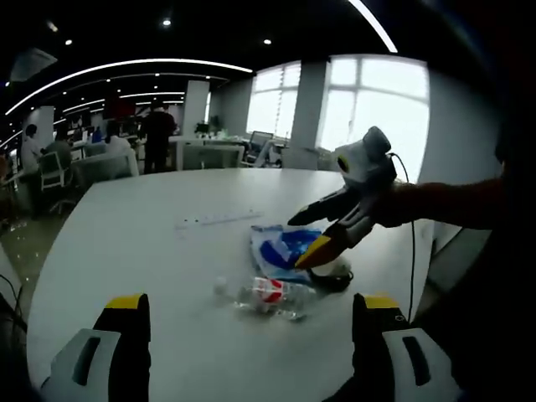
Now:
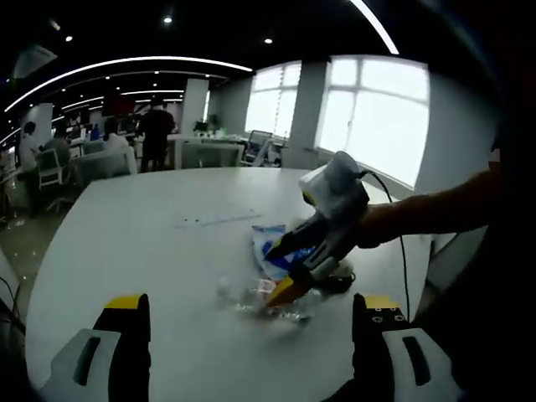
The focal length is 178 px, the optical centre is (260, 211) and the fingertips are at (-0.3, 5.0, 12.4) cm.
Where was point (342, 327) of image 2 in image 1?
[342, 327]
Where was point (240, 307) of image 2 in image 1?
[237, 305]
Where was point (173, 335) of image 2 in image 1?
[173, 333]
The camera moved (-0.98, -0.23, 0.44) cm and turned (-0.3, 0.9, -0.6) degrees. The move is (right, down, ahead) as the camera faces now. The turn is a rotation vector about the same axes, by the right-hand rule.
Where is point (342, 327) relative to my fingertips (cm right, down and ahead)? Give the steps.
Match in image 1: (342, 327)
Lens distortion: too large to triangulate
Depth by eye ≈ 24.1 cm
Right of the camera ≈ 14.6 cm
Down from the camera ≈ 20.6 cm
From the fingertips = (right, down, depth) − fingertips = (14.6, 20.6, 24.1) − (-0.3, 5.0, 12.4) = (14.9, 15.6, 11.7) cm
Is that point where the fingertips would close? no
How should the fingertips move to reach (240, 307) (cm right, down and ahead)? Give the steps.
Match in image 1: (237, 305)
Lens distortion: too large to triangulate
Depth by eye ≈ 27.3 cm
Right of the camera ≈ -3.4 cm
Down from the camera ≈ 16.5 cm
From the fingertips = (right, down, depth) − fingertips = (-3.4, 16.5, 27.3) − (-0.3, 5.0, 12.4) = (-3.1, 11.5, 14.9) cm
Is that point where the fingertips would close? no
